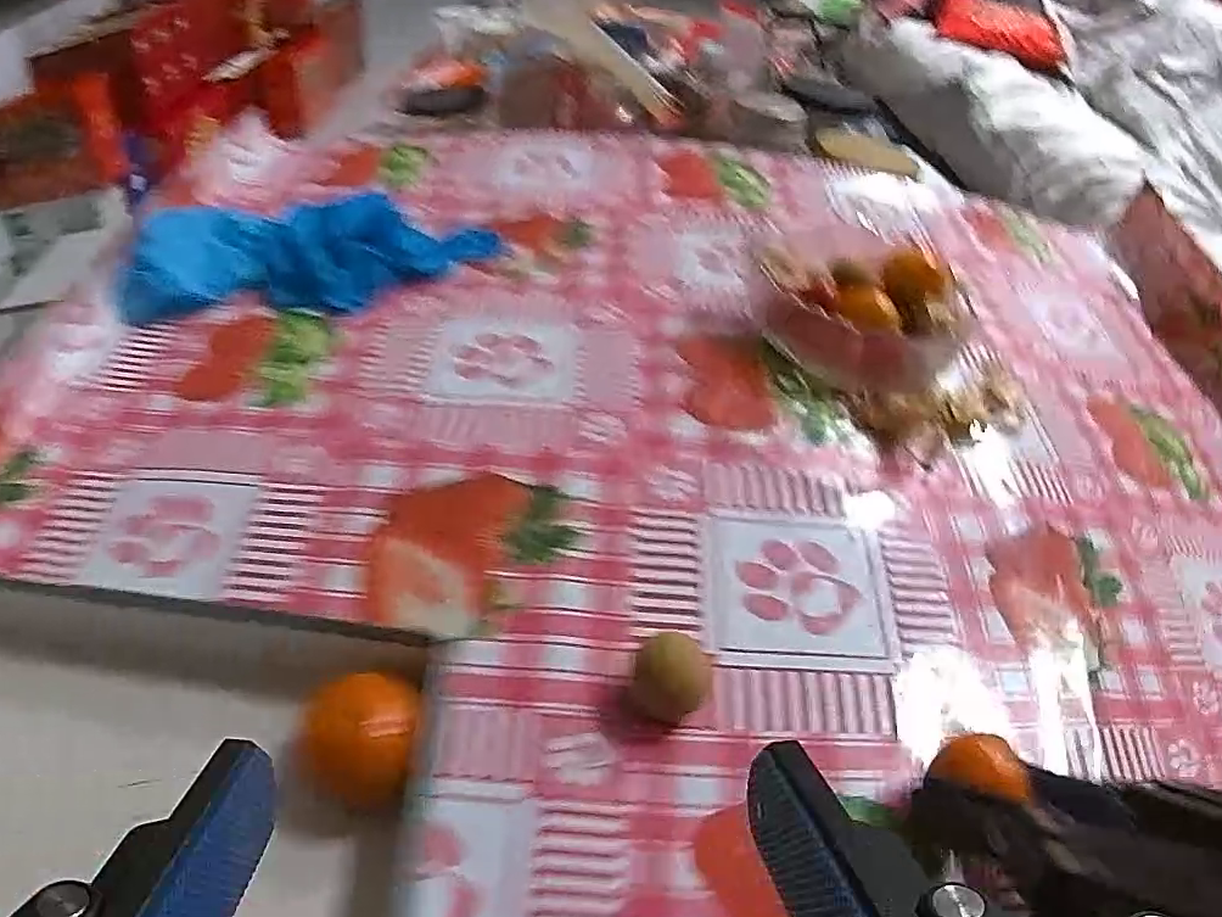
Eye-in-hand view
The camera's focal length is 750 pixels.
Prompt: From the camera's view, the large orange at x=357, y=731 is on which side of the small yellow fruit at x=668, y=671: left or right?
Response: left

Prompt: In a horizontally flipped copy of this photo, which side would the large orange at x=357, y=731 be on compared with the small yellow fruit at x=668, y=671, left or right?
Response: right

